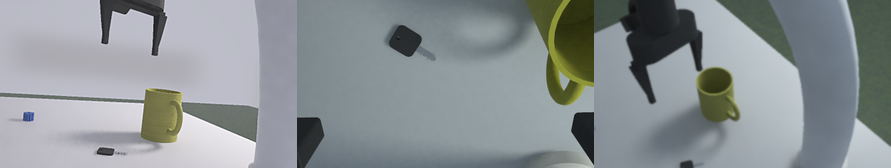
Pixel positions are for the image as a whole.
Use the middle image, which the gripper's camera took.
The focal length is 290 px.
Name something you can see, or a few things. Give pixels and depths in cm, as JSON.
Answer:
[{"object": "key", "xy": [408, 42], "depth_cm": 25.7}, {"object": "mug", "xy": [572, 40], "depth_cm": 21.1}]

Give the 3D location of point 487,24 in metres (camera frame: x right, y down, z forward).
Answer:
(0.035, -0.050, 0.245)

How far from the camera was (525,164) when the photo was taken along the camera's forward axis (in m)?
0.339

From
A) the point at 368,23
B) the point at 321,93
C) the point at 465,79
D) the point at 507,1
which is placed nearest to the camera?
the point at 507,1

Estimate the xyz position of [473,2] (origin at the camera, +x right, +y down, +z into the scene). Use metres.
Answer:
(0.023, -0.066, 0.235)

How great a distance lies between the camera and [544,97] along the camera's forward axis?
0.283m

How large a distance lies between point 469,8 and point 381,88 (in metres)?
0.119

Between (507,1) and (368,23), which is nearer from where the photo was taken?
(507,1)

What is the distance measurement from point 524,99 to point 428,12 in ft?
0.416

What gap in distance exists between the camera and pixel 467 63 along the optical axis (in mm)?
268

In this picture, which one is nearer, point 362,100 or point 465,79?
point 465,79

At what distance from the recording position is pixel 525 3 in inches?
9.14

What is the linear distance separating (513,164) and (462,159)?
0.059 m

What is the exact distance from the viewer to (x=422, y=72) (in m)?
0.277

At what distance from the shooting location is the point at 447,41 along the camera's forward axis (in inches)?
10.11

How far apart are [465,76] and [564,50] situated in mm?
103

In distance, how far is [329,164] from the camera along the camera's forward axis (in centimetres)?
36.6

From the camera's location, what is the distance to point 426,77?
0.919 ft
